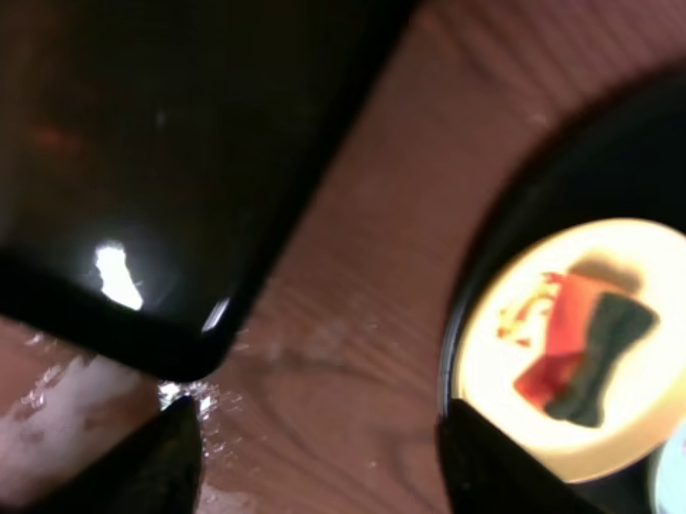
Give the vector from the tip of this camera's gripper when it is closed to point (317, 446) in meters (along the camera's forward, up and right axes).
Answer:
(0.210, -0.091, -0.011)

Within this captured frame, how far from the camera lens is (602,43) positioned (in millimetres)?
267

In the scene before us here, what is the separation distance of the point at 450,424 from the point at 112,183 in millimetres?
212

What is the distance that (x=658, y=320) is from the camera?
0.282m

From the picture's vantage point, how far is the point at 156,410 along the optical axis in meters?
0.276

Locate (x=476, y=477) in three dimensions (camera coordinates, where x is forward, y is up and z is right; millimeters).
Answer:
(77, -36, 22)

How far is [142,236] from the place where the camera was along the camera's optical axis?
0.798 ft

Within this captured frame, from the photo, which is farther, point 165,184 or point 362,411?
point 362,411

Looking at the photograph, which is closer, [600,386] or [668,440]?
[600,386]

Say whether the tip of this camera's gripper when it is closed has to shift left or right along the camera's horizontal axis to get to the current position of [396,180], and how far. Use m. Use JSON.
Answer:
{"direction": "right", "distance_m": 0.036}

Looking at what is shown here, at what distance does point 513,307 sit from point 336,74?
177 mm

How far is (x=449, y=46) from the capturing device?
0.251 metres

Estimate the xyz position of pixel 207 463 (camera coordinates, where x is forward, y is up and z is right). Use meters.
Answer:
(0.293, -0.133, -0.087)

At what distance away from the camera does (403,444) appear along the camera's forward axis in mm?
318

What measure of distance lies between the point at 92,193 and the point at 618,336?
0.306m

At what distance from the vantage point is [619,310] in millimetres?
277

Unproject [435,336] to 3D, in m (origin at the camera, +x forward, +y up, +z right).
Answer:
(0.299, -0.051, 0.058)

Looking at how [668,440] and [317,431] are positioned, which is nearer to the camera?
[317,431]

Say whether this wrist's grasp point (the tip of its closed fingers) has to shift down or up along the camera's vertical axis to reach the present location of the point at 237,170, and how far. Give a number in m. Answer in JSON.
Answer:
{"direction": "up", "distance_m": 0.080}

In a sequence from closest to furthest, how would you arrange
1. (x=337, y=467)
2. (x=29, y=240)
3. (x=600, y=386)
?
(x=29, y=240) → (x=600, y=386) → (x=337, y=467)

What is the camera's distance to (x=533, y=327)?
30.3 cm

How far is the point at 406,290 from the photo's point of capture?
287mm

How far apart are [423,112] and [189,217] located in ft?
0.461

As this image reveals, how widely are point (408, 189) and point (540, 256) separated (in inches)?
3.63

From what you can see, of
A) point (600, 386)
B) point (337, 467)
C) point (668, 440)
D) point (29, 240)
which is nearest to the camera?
point (29, 240)

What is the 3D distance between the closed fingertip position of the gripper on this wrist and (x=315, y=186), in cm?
17.4

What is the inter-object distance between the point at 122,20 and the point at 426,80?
15.6cm
